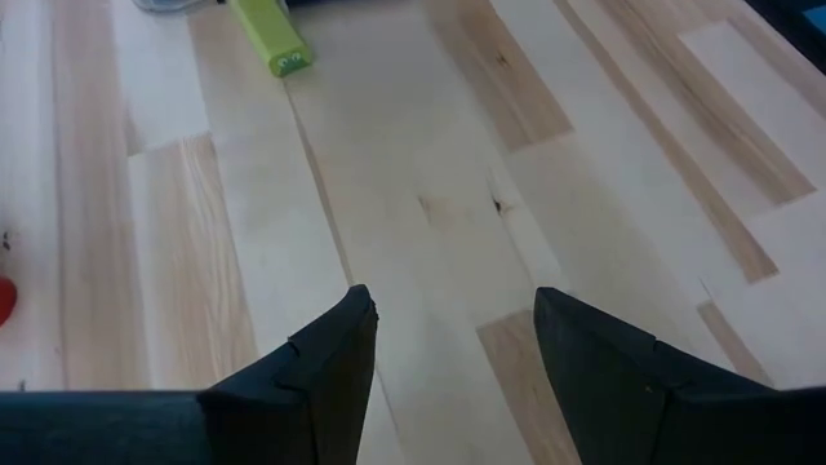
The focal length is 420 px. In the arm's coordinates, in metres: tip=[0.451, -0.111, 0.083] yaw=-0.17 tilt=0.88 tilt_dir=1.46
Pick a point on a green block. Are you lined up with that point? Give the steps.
Green block: pixel (282, 49)
Where the gripper would land, going straight down: (455, 370)
Gap right in the image ≈ -0.086 m
Gap up in the image ≈ 0.163 m
Image right, in the arm's axes = (cos(yaw), sin(yaw)) = (cos(-0.17), sin(-0.17)) = (0.986, -0.169)
Image up, in the arm's axes = (-sin(yaw), cos(yaw)) = (0.169, 0.986)
Move = gap right × image right + gap up × image up = -0.086 × (0.986, -0.169) + 0.163 × (0.169, 0.986) = (-0.057, 0.175) m
Target = tip + move = (0.451, -0.111) + (-0.057, 0.175) = (0.394, 0.064) m
Length of the move = √((-0.057)² + 0.175²) = 0.184 m
Lined up (within 0.02 m)? 0.184 ≥ 0.02, so no
